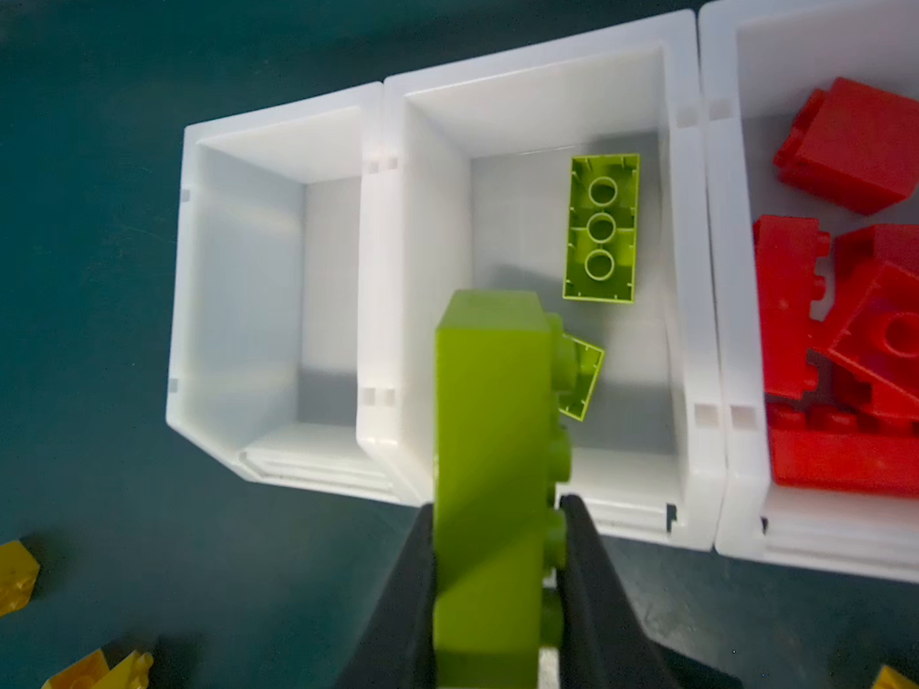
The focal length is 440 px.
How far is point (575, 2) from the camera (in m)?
0.240
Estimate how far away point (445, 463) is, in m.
0.074
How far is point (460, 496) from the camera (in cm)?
7.4
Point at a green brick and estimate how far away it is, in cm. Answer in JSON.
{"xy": [489, 426], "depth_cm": 7.3}
